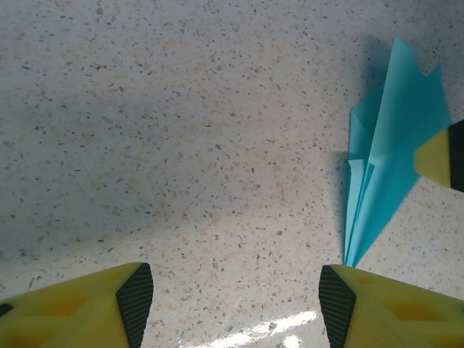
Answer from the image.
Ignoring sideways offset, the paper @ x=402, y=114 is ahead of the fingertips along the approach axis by 16cm.
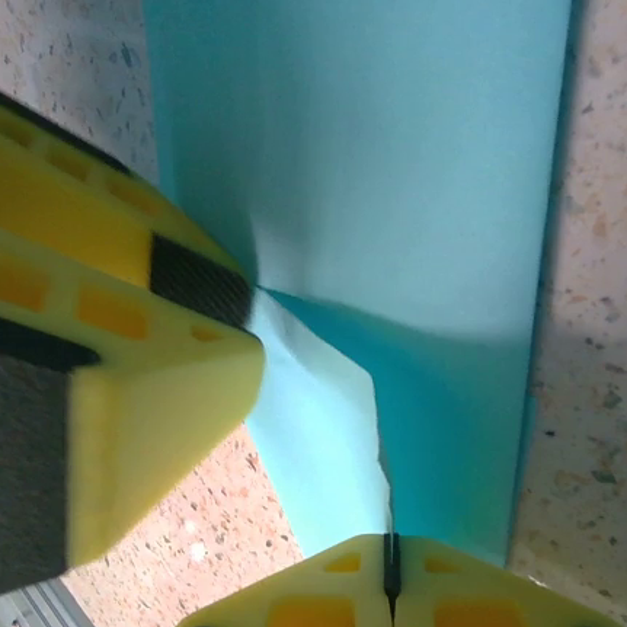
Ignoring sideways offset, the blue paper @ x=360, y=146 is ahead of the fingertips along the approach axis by 3cm.
